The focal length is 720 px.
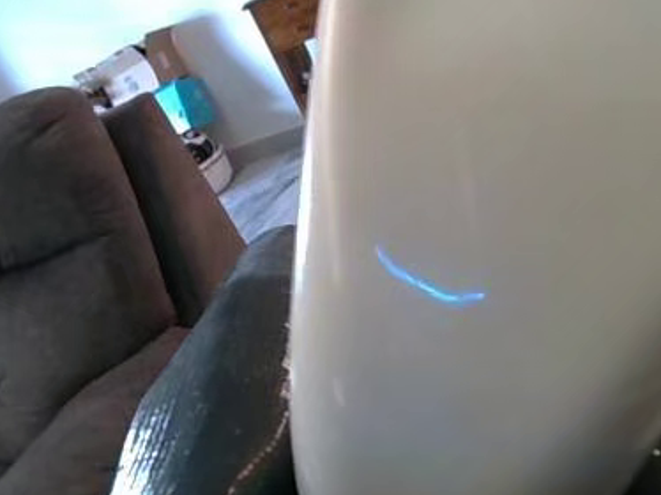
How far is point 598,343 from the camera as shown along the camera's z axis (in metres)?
0.066

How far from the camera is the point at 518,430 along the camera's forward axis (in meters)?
0.070

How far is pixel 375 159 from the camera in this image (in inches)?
2.70

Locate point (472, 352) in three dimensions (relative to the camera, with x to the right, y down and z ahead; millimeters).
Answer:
(14, 10, 69)

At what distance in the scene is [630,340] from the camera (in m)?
0.066

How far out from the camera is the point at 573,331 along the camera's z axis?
66 millimetres

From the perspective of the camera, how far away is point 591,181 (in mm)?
63

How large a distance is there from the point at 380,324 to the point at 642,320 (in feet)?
0.080

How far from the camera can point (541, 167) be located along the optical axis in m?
0.063

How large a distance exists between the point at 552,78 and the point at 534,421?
0.032 m

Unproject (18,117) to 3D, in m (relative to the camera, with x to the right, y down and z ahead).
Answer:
(-0.432, -0.179, 0.988)

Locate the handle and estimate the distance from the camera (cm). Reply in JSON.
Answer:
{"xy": [499, 195], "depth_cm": 6.5}

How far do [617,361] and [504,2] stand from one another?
0.112 feet

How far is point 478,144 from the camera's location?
0.211ft

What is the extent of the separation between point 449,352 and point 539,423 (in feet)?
0.036
